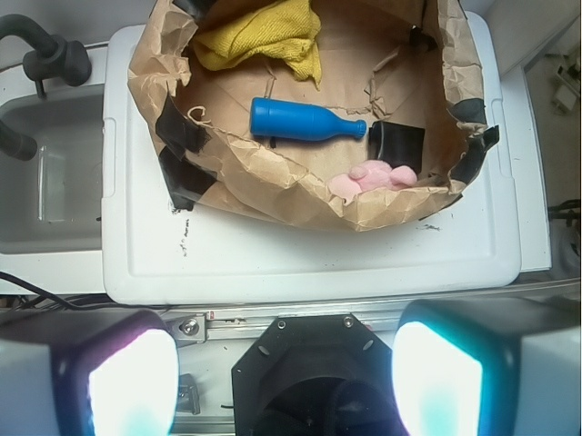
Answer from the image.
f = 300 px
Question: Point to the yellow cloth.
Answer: (265, 34)

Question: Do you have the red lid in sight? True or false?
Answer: False

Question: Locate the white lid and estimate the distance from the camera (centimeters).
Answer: (309, 255), 29.3 cm

